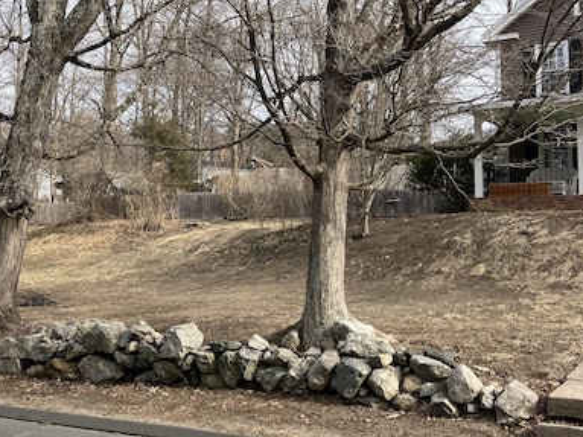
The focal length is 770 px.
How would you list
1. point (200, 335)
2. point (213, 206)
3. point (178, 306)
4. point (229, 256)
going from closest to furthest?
point (200, 335) → point (178, 306) → point (229, 256) → point (213, 206)

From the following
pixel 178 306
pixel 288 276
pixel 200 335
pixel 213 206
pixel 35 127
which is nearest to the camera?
pixel 200 335

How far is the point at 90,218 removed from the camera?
32610 millimetres

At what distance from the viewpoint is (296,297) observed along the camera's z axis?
16279 millimetres

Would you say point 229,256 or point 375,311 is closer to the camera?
point 375,311

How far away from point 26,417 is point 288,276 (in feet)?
41.4

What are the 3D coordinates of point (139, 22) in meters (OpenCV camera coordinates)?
(-2.61, -3.38, 12.90)

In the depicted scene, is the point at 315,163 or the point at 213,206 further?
the point at 213,206

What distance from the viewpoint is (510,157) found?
85.6 ft

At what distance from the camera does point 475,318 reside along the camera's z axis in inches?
482

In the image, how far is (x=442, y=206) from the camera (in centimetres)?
2707

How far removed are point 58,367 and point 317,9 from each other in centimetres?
596

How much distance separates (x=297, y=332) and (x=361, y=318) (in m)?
2.92

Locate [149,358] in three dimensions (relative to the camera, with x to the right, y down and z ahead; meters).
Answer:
(-1.77, 1.75, 9.57)

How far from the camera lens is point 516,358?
8.97m

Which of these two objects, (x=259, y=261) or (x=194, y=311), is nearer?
(x=194, y=311)

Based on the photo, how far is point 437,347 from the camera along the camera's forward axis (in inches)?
376

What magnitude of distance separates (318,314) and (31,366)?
410 centimetres

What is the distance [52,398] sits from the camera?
9380 mm

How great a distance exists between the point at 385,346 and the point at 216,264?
16.1 meters

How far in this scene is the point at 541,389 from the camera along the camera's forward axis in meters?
7.97

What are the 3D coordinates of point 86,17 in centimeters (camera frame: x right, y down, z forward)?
(-349, -342, 1266)

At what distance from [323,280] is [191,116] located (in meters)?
19.6
